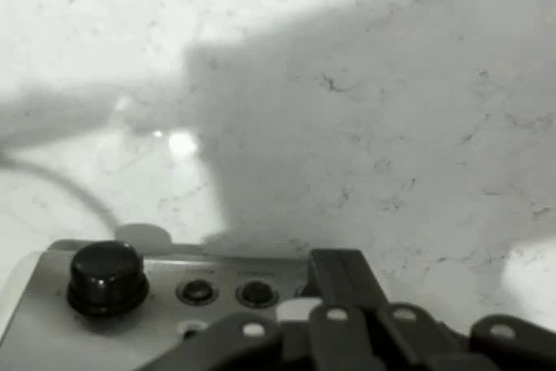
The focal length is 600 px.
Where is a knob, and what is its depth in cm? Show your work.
Position in the image: (105, 276)
Endpoints: (70, 279), (147, 279)
Size in the image = 147 - 70 = 77 px
Actual size ~ 2.7 cm
Distance = focal length * actual size / size in the image = 600 * 2.7 / 77 = 21.0 cm
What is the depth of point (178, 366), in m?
0.107
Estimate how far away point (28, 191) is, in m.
0.256
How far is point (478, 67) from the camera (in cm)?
22.3
